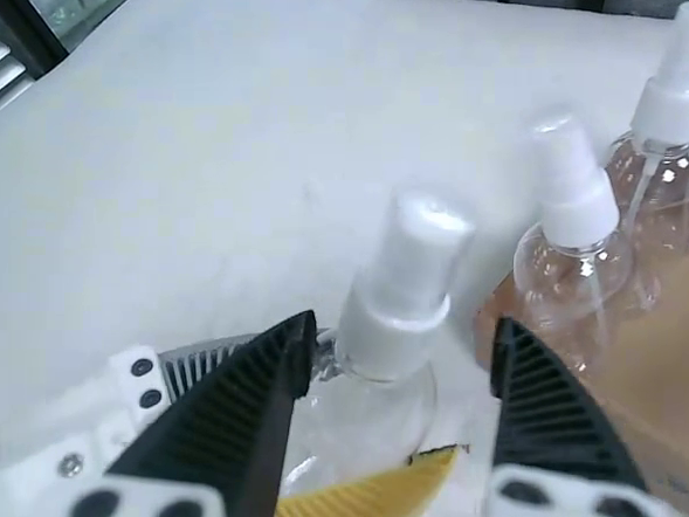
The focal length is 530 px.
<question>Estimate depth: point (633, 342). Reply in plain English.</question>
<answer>Point (633, 342) is at a depth of 25.1 centimeters.</answer>
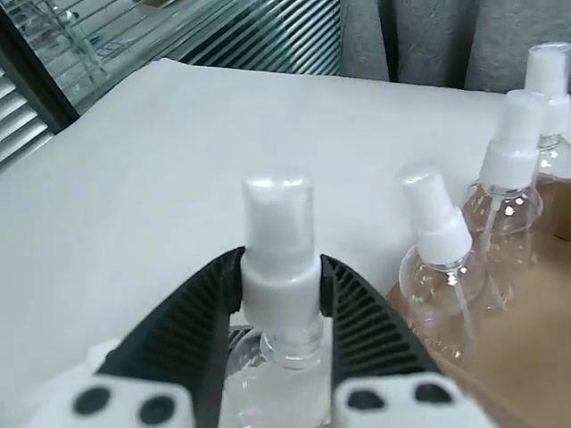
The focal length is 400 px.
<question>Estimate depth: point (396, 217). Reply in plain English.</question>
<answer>Point (396, 217) is at a depth of 35.1 centimeters.</answer>
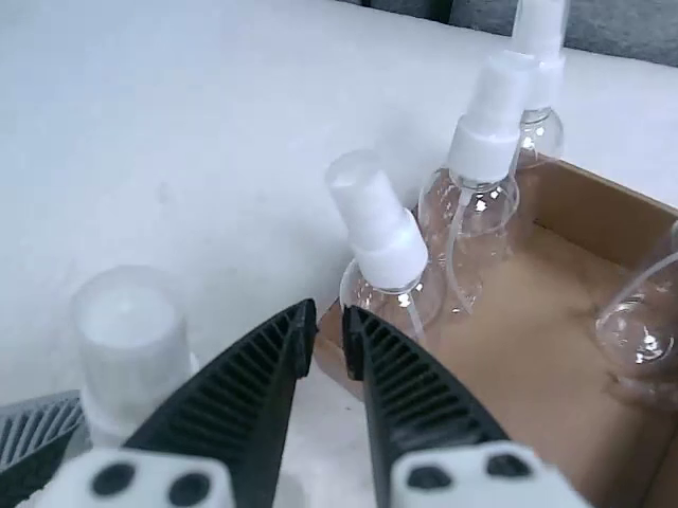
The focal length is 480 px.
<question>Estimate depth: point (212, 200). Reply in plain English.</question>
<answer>Point (212, 200) is at a depth of 32.2 centimeters.</answer>
